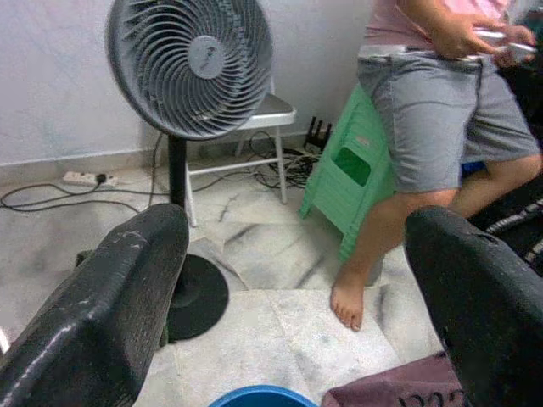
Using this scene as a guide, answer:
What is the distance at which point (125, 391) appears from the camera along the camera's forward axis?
66 millimetres

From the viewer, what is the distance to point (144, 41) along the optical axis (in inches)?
18.27

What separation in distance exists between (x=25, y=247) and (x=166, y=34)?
818 millimetres

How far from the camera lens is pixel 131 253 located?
6.7 centimetres

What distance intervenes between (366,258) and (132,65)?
75.7 centimetres

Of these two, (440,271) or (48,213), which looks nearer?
(440,271)

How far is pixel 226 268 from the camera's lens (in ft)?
3.463

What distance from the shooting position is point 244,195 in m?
1.345

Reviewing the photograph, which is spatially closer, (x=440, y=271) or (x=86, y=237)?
(x=440, y=271)

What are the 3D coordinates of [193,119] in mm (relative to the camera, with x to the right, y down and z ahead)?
(-124, -135, 540)

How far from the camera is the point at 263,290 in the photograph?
3.351ft

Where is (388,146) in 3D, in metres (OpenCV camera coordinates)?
(0.295, -0.153, 0.887)

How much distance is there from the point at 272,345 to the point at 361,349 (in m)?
0.243

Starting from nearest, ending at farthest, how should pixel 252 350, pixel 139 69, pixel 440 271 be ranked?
1. pixel 440 271
2. pixel 139 69
3. pixel 252 350

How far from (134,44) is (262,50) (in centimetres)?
20.5

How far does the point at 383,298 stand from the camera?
1.090 metres

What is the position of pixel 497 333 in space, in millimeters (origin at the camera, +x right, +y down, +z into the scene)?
(41, 24, 64)

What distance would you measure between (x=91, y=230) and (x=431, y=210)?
3.751 ft

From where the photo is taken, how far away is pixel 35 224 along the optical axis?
1038 millimetres

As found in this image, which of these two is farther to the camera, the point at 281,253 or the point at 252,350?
the point at 281,253

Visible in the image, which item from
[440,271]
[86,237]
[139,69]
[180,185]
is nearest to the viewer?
[440,271]

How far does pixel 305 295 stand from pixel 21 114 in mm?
1037

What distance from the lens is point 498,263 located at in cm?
6.8
